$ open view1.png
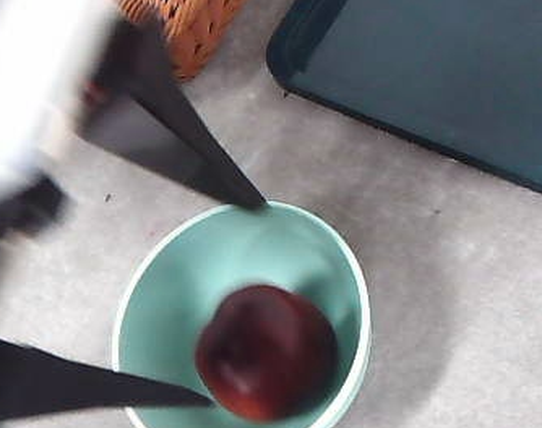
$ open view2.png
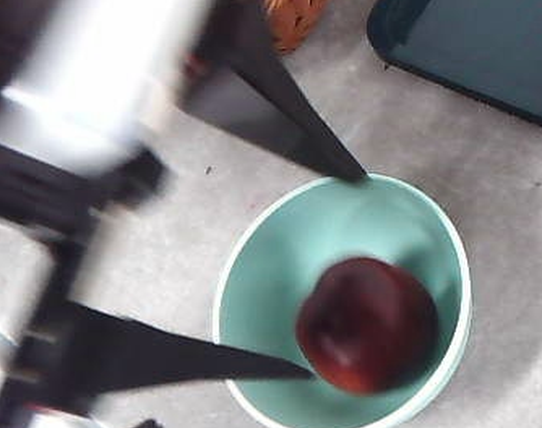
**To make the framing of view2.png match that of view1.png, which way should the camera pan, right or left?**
right

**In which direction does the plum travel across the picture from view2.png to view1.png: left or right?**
left

